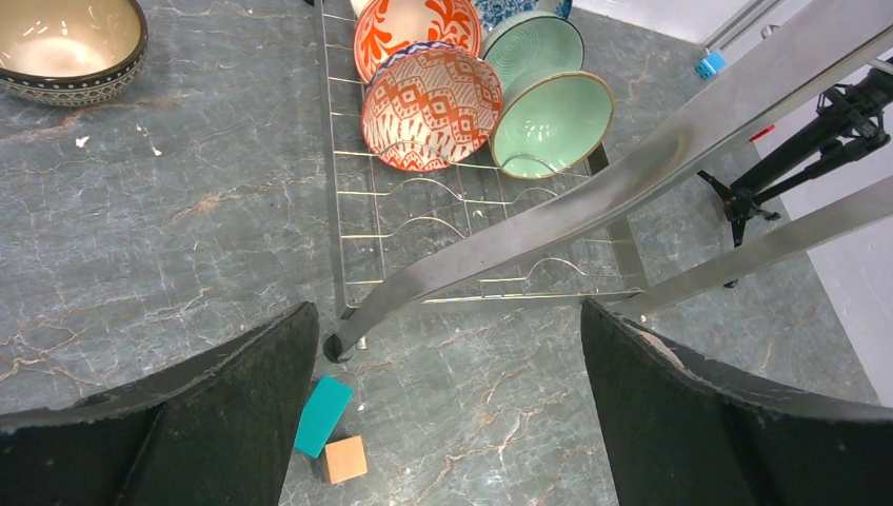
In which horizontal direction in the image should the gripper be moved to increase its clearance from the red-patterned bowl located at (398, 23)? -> Right.
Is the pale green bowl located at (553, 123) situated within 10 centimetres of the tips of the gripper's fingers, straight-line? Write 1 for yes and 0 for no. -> 0
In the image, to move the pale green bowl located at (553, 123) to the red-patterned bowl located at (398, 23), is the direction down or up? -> Up.
